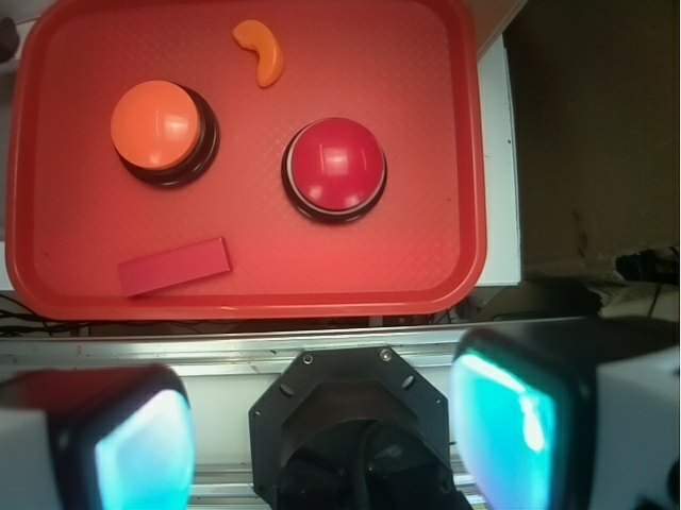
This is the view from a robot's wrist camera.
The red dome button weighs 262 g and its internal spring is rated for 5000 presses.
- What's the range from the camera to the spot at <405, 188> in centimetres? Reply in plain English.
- Somewhere near 29.4 cm.
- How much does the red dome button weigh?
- The red dome button weighs 262 g.
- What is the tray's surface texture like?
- A fine, embossed texture
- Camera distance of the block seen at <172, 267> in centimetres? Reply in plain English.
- About 28.0 cm from the camera.
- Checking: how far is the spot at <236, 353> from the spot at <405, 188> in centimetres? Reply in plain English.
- Estimated: 19.4 cm.
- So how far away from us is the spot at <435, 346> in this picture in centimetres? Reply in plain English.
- 28.1 cm from the camera.
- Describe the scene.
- A red tray holds two dome-shaped push buttons, one orange and one red, along with a curved orange piece and a red rectangular block. Below the tray are a metal rail and a black mounting plate, with two gripper fingers glowing cyan at the bottom of the view.
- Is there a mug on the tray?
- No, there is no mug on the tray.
